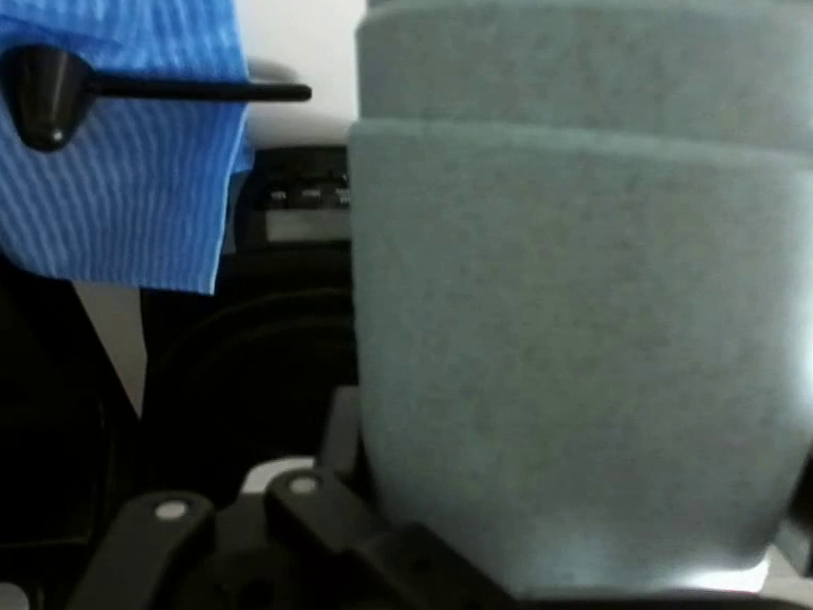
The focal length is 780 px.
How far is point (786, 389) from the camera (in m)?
0.11
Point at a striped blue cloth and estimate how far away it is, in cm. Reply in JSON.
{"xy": [73, 206], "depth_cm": 32.4}
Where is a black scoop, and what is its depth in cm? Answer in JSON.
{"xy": [47, 99], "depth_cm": 26.7}
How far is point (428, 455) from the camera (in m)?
0.12
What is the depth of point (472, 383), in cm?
10.8
